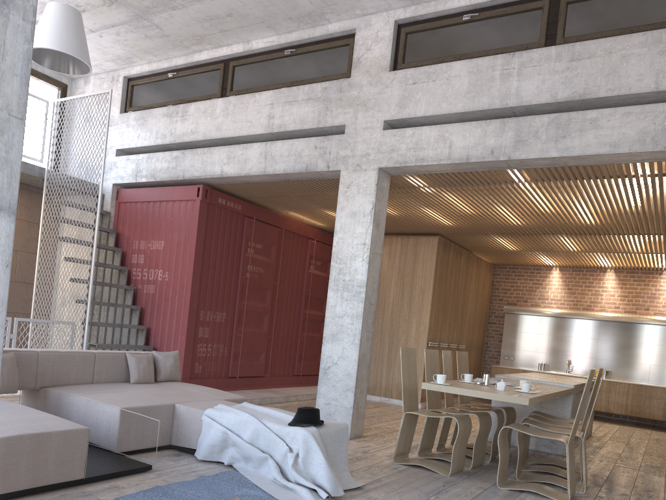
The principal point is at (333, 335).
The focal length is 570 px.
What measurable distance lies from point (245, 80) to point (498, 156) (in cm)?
397

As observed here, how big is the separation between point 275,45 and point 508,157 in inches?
146

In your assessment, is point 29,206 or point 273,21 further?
point 29,206

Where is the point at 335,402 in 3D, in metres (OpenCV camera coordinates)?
(0.04, 0.81, 6.92)

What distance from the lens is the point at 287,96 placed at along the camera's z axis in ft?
24.6

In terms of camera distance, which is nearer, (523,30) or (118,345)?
(523,30)

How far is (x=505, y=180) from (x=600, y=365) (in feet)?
22.9

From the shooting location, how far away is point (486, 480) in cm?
551

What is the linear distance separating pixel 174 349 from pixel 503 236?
5980mm

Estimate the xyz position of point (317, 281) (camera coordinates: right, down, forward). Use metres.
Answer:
(-0.30, -1.07, 11.26)

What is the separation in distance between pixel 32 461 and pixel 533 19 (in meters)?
6.25

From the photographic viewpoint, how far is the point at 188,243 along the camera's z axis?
27.8 ft

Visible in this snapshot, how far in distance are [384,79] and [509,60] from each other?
1.48 metres

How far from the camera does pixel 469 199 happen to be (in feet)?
25.6

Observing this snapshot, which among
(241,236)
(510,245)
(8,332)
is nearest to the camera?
(8,332)

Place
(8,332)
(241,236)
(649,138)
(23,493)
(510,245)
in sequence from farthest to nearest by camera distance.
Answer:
1. (510,245)
2. (241,236)
3. (8,332)
4. (649,138)
5. (23,493)

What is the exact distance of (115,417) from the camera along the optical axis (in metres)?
4.87

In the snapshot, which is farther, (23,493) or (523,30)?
(523,30)

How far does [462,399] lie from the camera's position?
23.5 ft

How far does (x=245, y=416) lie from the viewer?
4.91 meters

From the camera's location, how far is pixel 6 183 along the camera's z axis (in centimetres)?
213

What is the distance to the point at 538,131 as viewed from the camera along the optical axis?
230 inches

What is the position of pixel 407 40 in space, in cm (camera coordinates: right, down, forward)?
(88, -350, 676)
